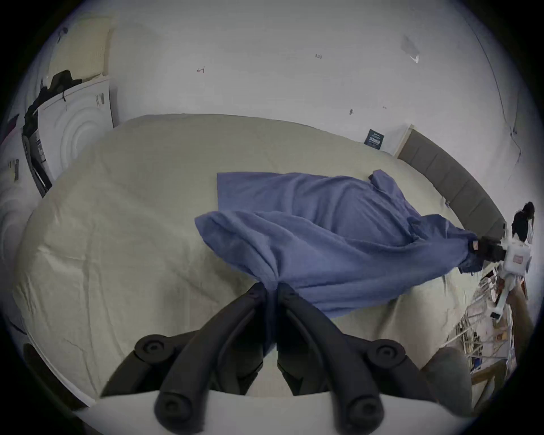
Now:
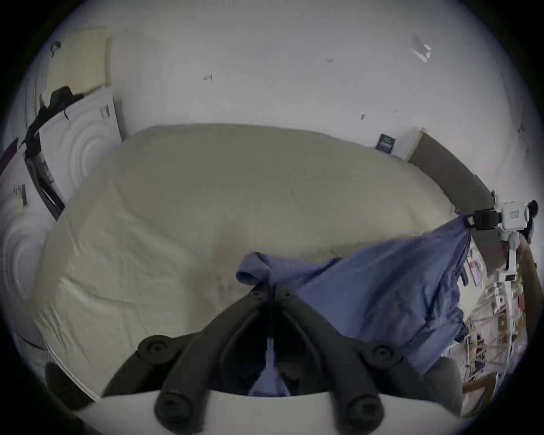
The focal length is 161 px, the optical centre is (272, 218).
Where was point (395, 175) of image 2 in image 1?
[382, 166]
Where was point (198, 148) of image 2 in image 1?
[184, 131]
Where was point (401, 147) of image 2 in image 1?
[390, 143]
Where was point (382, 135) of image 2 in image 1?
[370, 131]
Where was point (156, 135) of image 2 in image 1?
[146, 122]
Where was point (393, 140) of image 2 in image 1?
[382, 136]
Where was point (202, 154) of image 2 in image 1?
[187, 135]
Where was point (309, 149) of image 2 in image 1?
[295, 136]
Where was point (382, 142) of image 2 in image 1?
[371, 137]
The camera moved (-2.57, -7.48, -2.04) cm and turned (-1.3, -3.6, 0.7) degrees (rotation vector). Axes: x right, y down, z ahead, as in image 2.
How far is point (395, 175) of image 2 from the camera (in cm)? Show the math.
In image 1: (382, 166)
Lens distortion: too large to triangulate
Depth by eye ≈ 67.8 cm
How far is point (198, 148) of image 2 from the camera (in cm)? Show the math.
In image 1: (184, 131)
Lens distortion: too large to triangulate
Depth by eye ≈ 52.9 cm
